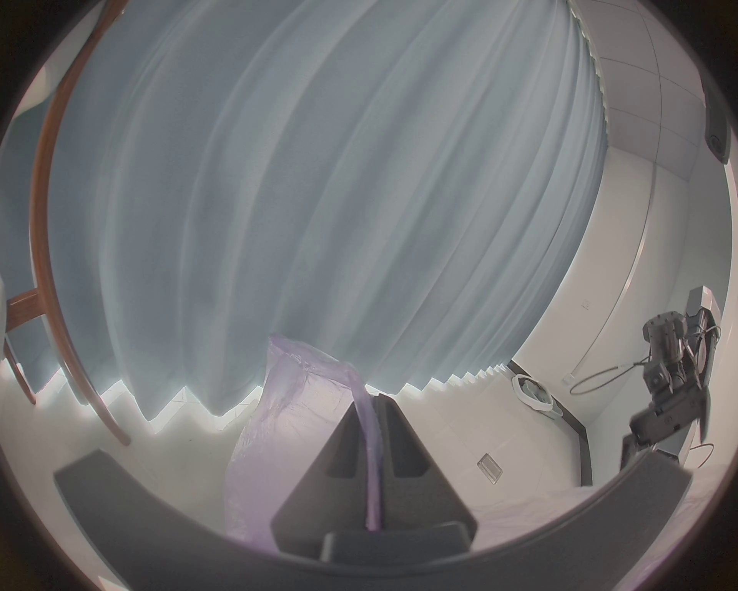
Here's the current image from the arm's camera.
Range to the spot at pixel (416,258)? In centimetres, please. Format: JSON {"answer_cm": 47.9}
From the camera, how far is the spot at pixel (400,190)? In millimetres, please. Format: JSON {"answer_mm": 318}
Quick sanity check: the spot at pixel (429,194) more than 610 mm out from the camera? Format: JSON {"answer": false}
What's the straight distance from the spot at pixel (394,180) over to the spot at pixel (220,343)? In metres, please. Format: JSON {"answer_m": 0.411}
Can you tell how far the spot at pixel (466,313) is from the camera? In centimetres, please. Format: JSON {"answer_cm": 68.5}
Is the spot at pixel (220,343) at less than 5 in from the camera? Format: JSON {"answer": false}
